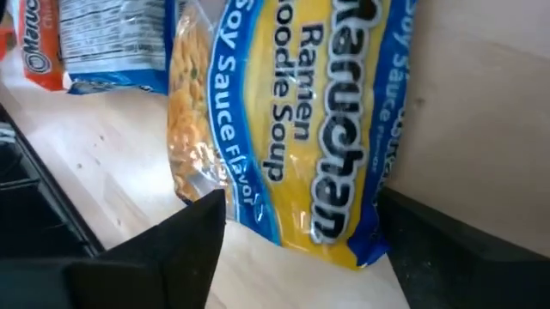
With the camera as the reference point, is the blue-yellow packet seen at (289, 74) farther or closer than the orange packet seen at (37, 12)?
closer
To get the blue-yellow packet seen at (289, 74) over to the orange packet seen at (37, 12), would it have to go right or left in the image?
left
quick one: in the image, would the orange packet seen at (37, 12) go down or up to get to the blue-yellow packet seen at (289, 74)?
down
